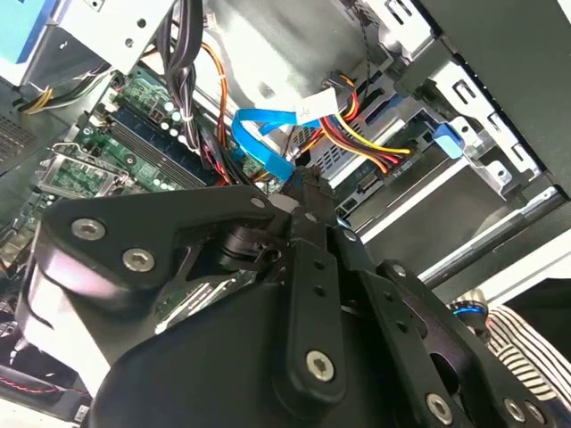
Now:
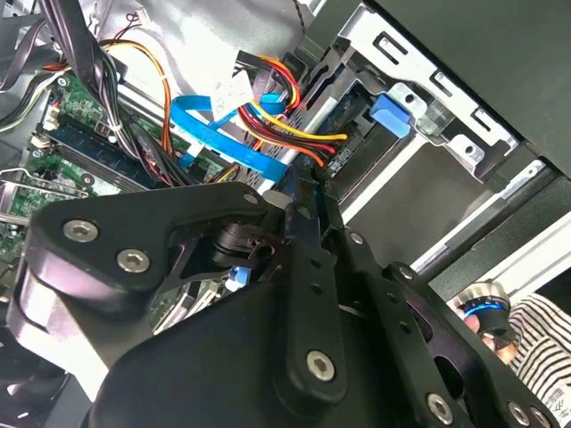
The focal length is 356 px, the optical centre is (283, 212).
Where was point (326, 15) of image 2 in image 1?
[420, 61]
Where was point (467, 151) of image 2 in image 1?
[499, 174]
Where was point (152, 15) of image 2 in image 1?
[218, 19]
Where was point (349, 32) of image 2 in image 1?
[435, 76]
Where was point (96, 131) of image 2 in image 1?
[150, 117]
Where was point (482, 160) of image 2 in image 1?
[509, 183]
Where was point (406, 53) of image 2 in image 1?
[474, 97]
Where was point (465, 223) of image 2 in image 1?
[486, 232]
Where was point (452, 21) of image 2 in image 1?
[514, 79]
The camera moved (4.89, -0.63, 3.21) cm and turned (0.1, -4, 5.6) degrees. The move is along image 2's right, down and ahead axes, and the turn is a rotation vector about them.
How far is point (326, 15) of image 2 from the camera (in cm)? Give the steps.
In image 1: (420, 61)
Lens distortion: small
With the camera's turn undone = (420, 61) rotated by (-0.1, 4, -5.6) degrees = (433, 43)
Parallax in x = 433 - 326 = 107 px
Pixels from centre = 433 - 283 = 150 px
Depth = (focal length * move right - pixels from centre * move ahead) / parallax = (356 * 4.89 - 150 * 3.21) / 107 = (1740.84 - 481.5) / 107 = 1259.34 / 107 = 11.8 cm
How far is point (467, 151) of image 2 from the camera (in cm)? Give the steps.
In image 1: (499, 174)
Lens distortion: small
With the camera's turn undone = (499, 174) rotated by (-0.1, 4, -5.6) degrees = (529, 150)
Parallax in x = 529 - 467 = 62 px
Pixels from centre = 529 - 283 = 246 px
Depth = (focal length * move right - pixels from centre * move ahead) / parallax = (356 * 4.89 - 246 * 3.21) / 62 = (1740.84 - 789.66) / 62 = 951.18 / 62 = 15.3 cm
